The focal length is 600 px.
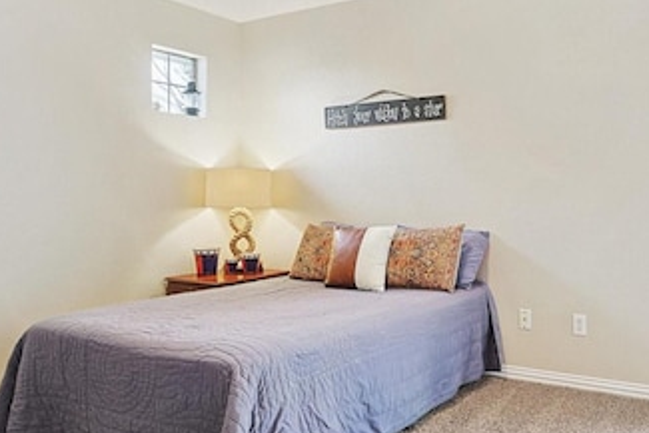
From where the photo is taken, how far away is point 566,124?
3216 millimetres

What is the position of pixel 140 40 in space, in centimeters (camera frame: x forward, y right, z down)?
(416, -115, -115)

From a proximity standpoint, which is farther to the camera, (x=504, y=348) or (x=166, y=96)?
(x=166, y=96)

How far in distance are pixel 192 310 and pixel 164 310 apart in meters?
0.12

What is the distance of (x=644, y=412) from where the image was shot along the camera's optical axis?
2810 mm

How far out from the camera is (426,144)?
380 cm

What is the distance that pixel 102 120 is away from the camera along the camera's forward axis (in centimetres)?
398

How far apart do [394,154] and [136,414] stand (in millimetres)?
2258

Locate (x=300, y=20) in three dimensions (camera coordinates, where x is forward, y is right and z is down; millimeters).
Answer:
(4444, -146, -1439)

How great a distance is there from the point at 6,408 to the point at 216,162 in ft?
7.41

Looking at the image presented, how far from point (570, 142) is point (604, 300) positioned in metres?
0.91

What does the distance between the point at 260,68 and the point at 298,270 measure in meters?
1.71

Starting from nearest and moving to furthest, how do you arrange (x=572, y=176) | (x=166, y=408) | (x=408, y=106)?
(x=166, y=408), (x=572, y=176), (x=408, y=106)

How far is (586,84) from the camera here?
10.3 feet

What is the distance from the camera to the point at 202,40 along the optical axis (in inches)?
179

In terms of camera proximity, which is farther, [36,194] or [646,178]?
[36,194]

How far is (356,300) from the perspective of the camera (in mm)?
3090

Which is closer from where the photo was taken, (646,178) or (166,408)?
(166,408)

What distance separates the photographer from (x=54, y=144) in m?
3.77

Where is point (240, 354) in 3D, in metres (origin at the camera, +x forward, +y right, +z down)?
(2.15, -0.27, 0.47)

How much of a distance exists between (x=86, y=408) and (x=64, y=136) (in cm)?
183

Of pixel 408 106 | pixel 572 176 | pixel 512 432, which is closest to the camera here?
pixel 512 432

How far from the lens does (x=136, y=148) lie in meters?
4.17
